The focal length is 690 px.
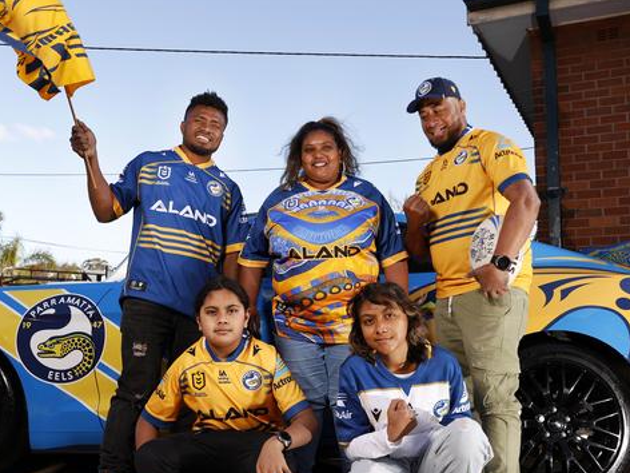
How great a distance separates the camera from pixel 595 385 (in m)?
3.18

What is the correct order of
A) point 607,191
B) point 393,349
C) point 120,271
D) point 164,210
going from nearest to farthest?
point 393,349 → point 164,210 → point 120,271 → point 607,191

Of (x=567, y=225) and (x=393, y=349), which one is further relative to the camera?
(x=567, y=225)

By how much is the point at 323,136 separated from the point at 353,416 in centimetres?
114

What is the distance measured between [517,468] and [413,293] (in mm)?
980

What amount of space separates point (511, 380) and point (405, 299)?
1.70 feet

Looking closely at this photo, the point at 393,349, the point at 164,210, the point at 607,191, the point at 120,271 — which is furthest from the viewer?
the point at 607,191

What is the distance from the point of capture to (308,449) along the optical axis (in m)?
2.60

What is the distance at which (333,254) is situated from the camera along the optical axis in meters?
2.73

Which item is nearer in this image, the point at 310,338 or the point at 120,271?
the point at 310,338

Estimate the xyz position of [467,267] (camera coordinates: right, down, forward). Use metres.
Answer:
(0.60, 0.12, 2.68)

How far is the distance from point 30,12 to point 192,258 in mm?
1239

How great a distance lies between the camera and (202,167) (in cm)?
315

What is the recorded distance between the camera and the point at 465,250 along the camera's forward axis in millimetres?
2690

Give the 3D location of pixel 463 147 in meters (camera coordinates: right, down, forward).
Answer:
(0.60, -0.36, 2.76)

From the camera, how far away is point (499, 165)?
8.51 feet

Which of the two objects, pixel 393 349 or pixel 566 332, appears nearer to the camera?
pixel 393 349

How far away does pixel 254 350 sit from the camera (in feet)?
8.89

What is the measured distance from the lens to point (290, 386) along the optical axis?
2.61 m

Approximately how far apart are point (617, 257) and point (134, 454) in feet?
9.09

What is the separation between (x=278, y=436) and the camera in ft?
7.94

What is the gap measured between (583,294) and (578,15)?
3899mm

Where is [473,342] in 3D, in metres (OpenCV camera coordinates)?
(0.60, 0.40, 2.59)
